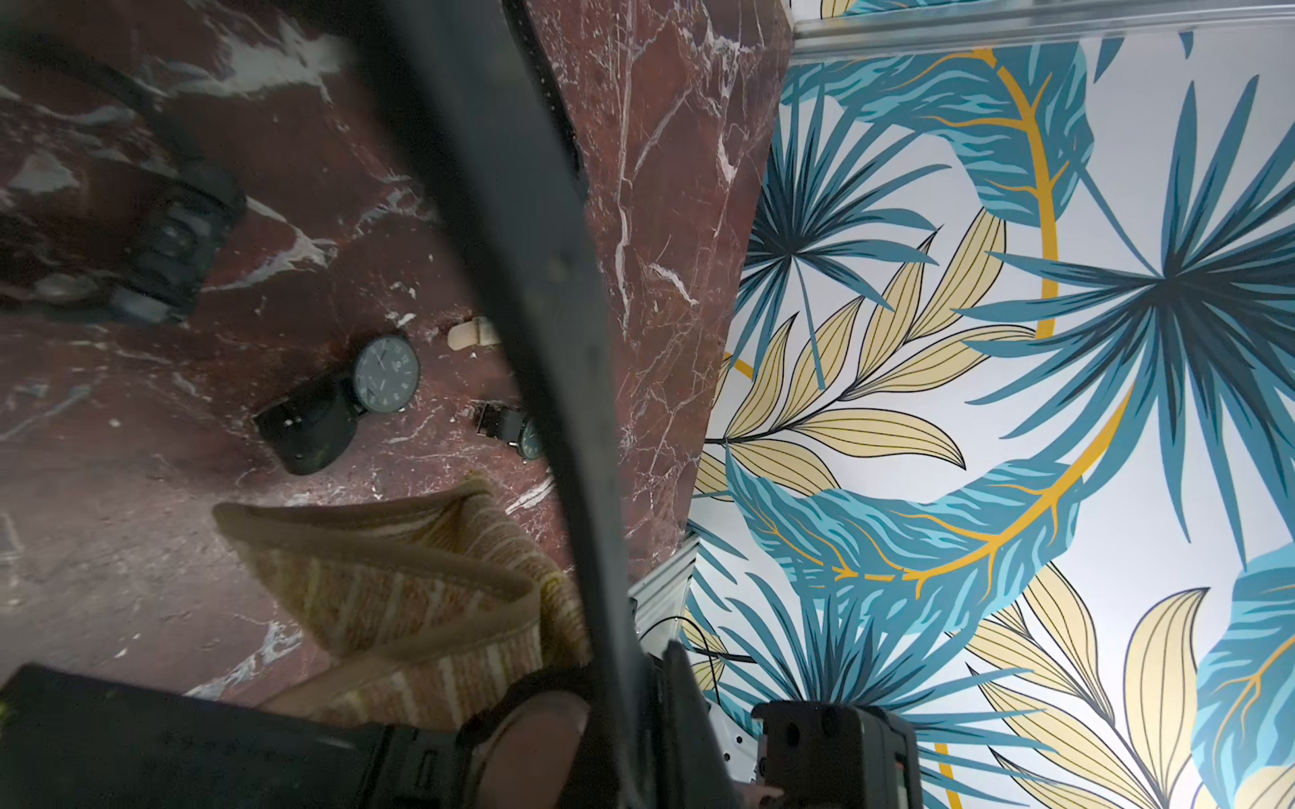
With the gripper camera view in mind, would the watch dial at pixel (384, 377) be narrower than 7 centimeters? Answer yes or no.
Answer: yes
In camera terms, the target is the watch dial at pixel (384, 377): what left/right, up/down and forward/back move should the black watch at pixel (501, 423) make to get there? Use cm.
Answer: left 4.2, then up 2.5, then back 6.4
